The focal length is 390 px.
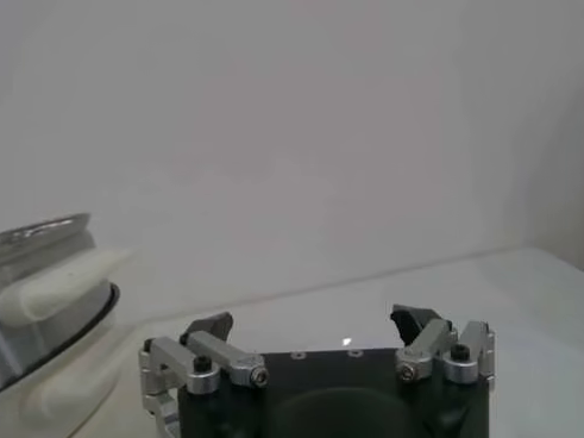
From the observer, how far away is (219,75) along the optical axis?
552 mm

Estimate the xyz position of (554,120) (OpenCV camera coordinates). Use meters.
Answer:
(0.362, -0.135, 0.536)

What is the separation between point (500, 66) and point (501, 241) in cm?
24.9

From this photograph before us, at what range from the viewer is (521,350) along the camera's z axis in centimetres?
36.0

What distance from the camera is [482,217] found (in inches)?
22.85

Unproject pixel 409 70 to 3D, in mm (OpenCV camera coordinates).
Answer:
(159, -200, 531)

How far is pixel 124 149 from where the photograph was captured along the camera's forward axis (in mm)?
590

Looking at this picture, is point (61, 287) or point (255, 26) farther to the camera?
point (255, 26)

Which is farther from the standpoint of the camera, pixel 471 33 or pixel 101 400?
pixel 471 33

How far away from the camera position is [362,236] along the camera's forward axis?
1.965ft

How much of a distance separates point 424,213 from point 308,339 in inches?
10.14

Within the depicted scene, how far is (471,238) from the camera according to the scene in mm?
590

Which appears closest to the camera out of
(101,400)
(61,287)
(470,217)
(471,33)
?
(61,287)

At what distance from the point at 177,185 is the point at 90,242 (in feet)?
0.921

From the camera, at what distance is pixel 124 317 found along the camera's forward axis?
66.4 cm

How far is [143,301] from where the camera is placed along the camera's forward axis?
2.151ft

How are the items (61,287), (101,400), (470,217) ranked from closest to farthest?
(61,287) < (101,400) < (470,217)

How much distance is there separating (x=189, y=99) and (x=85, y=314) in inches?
14.44

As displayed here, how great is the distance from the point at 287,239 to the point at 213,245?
0.118m

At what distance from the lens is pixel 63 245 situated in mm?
291

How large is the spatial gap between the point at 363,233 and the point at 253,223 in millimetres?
168

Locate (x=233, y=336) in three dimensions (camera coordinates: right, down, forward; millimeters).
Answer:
(-80, 161, 537)
